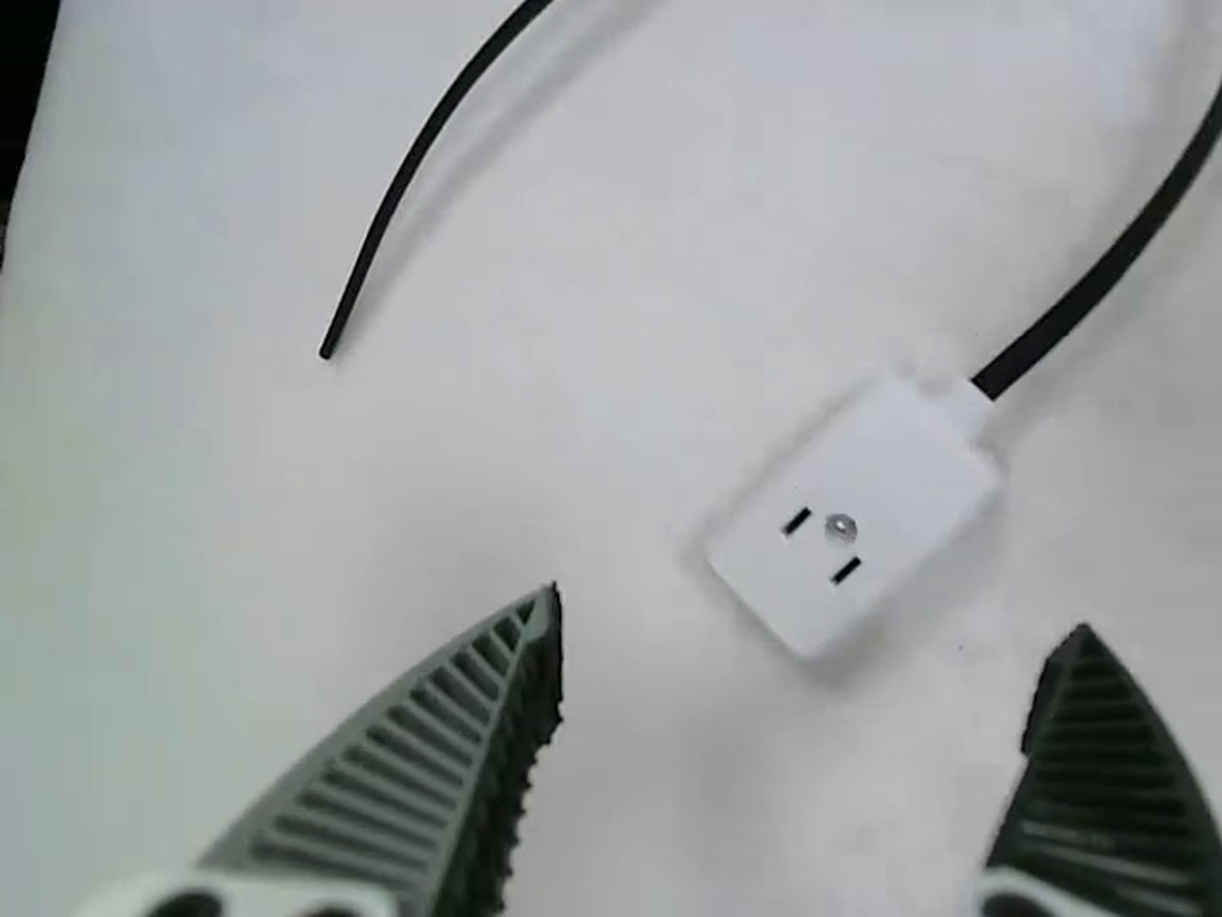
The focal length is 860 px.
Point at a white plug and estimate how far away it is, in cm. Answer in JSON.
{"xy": [892, 478], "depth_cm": 14.4}
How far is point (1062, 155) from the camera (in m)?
0.144
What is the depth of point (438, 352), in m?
0.201
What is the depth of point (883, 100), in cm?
15.4
